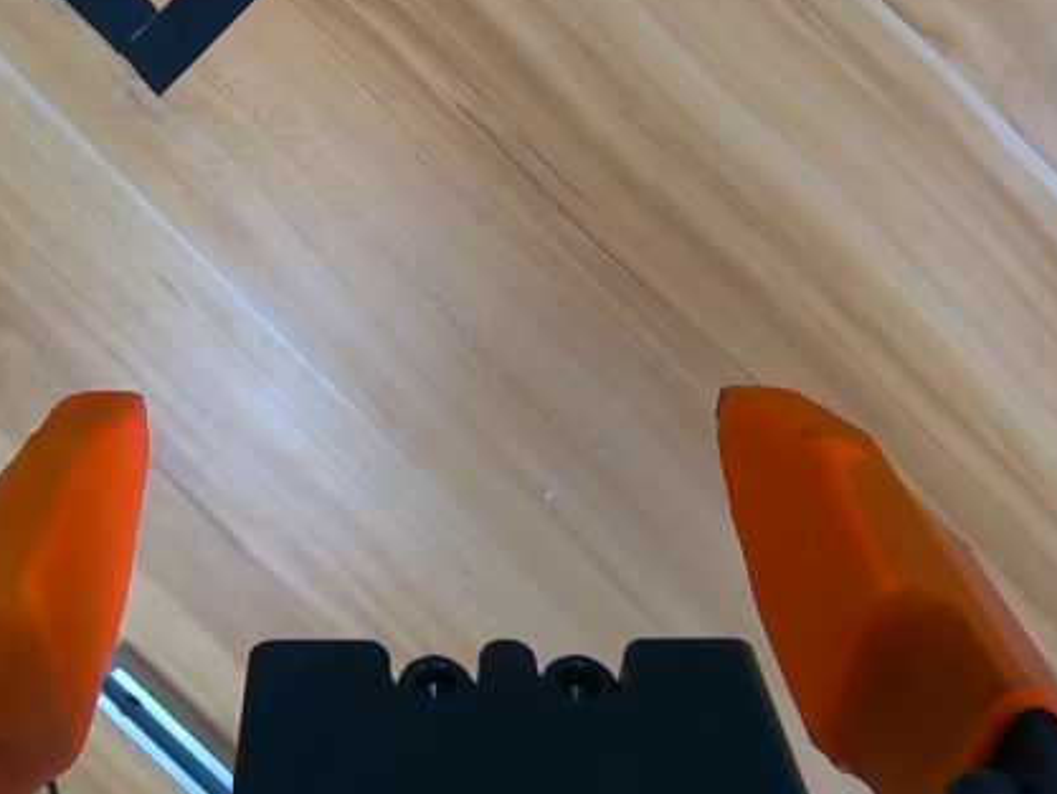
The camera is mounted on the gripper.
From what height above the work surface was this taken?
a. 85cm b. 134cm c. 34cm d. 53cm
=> c
